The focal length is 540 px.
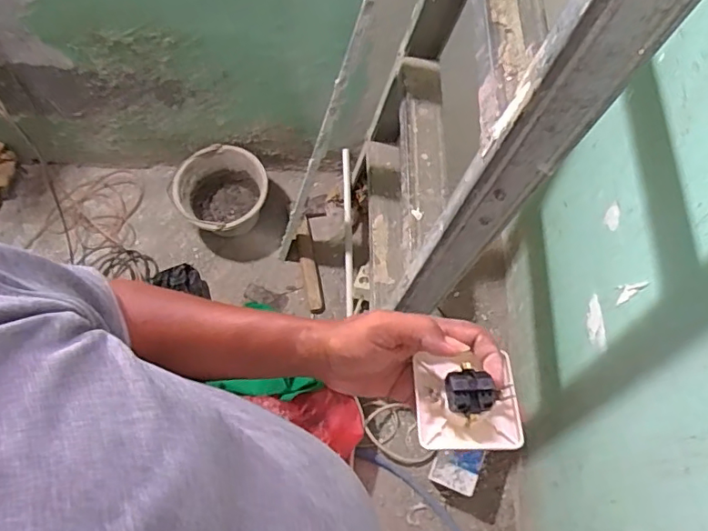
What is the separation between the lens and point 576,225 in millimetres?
1003

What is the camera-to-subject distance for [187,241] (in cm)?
164.8

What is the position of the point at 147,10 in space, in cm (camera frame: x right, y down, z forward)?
(-43.6, -54.0, 114.1)

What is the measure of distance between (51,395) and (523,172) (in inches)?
18.95

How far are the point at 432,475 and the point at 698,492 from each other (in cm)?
73.4

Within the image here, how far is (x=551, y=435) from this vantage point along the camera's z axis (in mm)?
1090

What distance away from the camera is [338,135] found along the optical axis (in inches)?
58.84

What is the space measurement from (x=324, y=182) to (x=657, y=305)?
3.717 ft

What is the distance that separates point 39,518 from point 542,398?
3.614 feet

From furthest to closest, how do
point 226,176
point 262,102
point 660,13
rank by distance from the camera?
point 226,176
point 262,102
point 660,13

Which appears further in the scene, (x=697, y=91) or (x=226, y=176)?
(x=226, y=176)

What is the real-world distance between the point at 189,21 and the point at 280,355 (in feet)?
3.186

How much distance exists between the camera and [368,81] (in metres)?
1.295

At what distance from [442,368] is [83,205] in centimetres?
155.1

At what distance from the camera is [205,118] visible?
146.9 cm

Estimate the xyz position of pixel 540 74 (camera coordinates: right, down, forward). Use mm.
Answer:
(156, -160, 451)

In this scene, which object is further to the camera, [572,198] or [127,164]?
[127,164]

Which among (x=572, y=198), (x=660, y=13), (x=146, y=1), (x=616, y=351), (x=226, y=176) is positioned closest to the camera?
(x=660, y=13)

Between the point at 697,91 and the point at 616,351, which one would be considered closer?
the point at 697,91

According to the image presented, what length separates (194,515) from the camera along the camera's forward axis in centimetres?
25.3

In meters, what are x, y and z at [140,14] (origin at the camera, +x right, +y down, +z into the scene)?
(-0.455, -0.537, 1.150)

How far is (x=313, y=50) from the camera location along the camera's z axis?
123.0 cm

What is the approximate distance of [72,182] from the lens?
1.702m
